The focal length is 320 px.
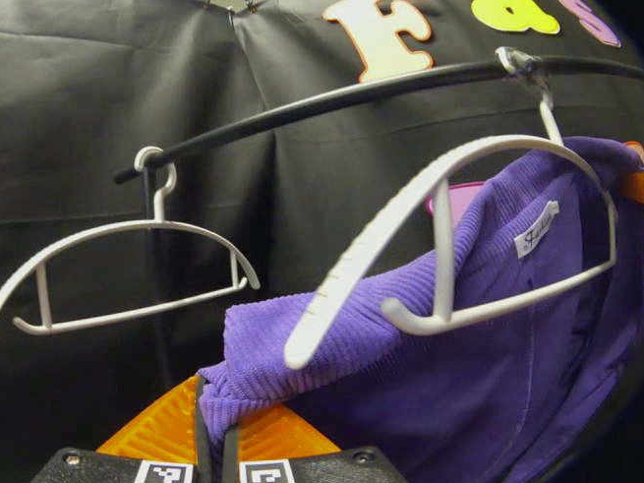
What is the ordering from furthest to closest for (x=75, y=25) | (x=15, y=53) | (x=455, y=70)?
(x=75, y=25), (x=15, y=53), (x=455, y=70)

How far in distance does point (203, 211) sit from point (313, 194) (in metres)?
0.23

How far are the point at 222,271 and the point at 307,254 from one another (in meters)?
0.18

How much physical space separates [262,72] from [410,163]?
45.0cm

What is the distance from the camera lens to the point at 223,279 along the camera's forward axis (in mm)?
512

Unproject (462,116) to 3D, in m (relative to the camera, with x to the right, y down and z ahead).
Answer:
(0.272, -0.239, 0.487)

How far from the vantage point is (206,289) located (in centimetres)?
48.1

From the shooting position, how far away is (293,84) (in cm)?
63.7

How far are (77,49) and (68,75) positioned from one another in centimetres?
7.6

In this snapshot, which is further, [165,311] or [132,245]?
[132,245]

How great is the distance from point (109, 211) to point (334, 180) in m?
0.41

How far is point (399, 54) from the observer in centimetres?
51.7

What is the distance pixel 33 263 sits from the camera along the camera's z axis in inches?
5.66

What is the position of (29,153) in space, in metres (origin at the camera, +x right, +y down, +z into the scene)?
(-0.356, -0.131, 0.253)

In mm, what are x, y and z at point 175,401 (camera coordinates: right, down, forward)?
(-50, 71, 96)

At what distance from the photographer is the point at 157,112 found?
431 mm

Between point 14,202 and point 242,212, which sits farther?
point 242,212

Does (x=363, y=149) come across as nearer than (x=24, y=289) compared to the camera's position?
No

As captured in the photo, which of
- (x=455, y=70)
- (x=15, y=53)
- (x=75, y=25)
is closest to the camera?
(x=455, y=70)

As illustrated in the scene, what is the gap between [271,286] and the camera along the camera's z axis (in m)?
0.65

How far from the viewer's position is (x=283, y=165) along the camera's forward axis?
25.06 inches

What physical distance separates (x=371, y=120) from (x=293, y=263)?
1.171 feet

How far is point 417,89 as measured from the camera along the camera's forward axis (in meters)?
0.20
